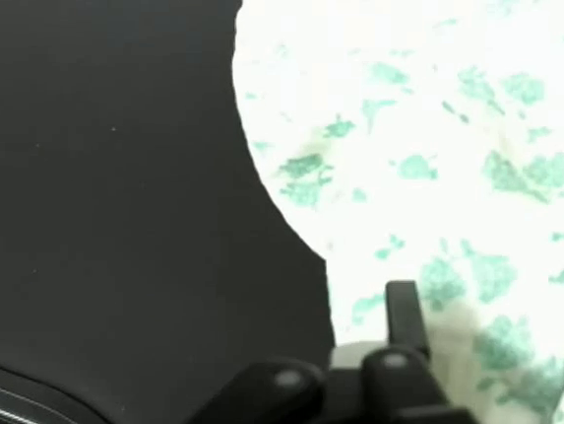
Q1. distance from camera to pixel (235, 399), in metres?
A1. About 0.11 metres.

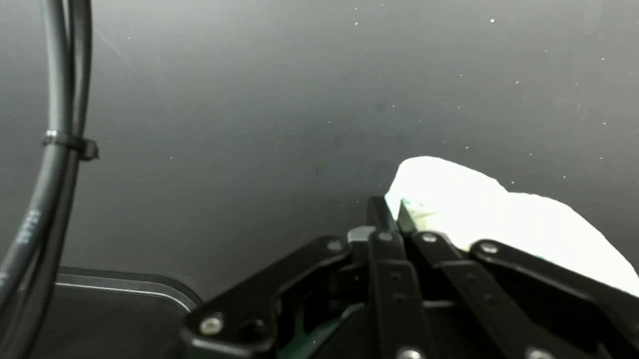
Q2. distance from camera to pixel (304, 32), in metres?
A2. About 0.36 metres.

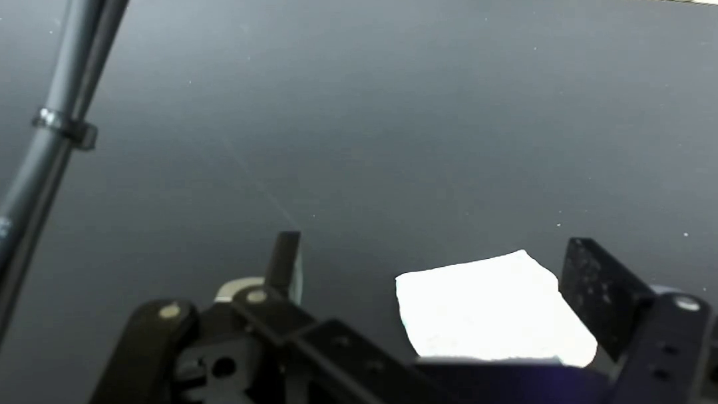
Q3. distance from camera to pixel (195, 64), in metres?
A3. About 0.46 metres.

